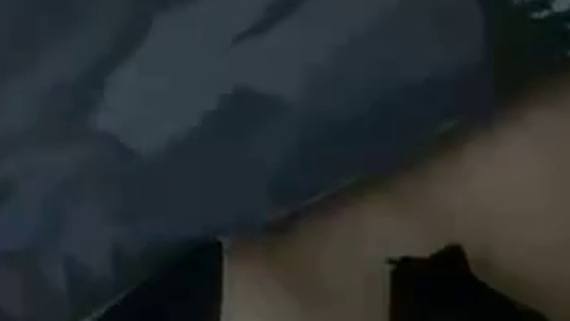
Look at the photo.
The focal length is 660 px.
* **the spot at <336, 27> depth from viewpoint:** 10.2 centimeters
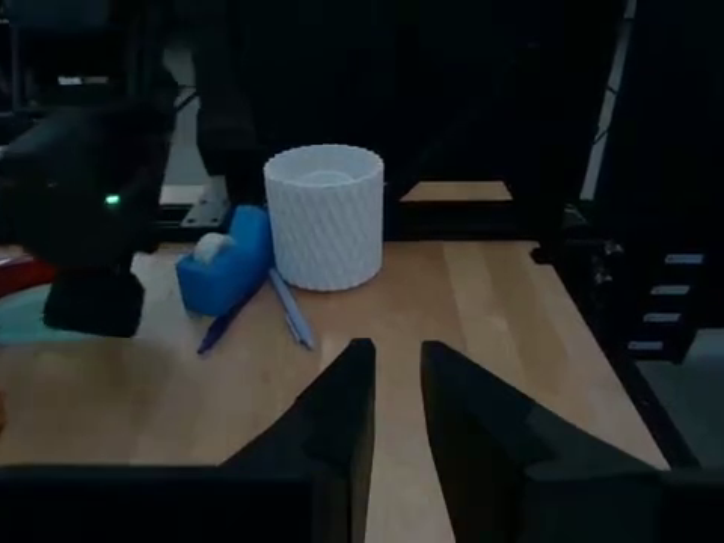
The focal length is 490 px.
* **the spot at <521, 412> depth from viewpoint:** 7.1 centimeters
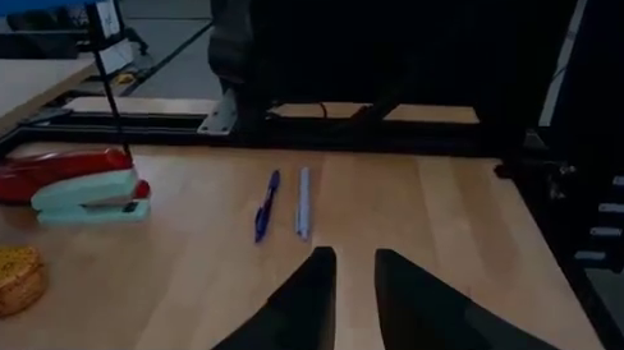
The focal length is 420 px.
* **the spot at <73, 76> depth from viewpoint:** 46.0 centimeters
